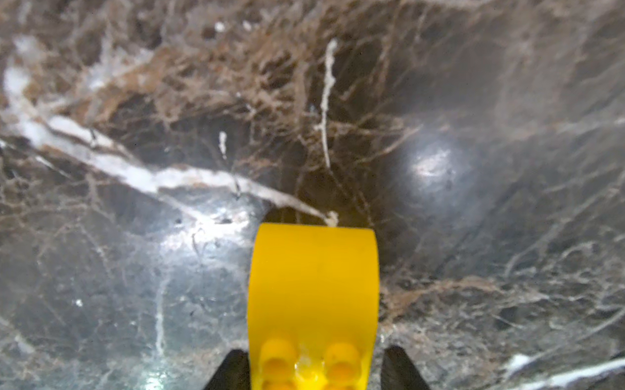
Compare the depth of the spot at column 592, row 375 and the spot at column 189, row 13. Which is farther? Reply in plain English. Answer: I'd go with the spot at column 592, row 375.
how far away is the spot at column 31, row 249 from the camera in this shot
Use meters. Reply in plain English. Answer: 0.099 m or so.
Quick one: the spot at column 62, row 373 or the spot at column 583, row 115, which is farther out from the camera? Reply in plain English. Answer: The spot at column 62, row 373 is farther.
depth of the spot at column 441, row 120
Use meters. Reply in plain English. Answer: Approximately 0.077 m.
Camera-to-spot at column 265, row 253 range in meters? Reply in plain English. Answer: Somewhere near 0.084 m.
What's the as-the-crow-flies distance from the spot at column 583, row 115 to the spot at column 265, row 253 in meters? Reply in plain English. Answer: I get 0.081 m.
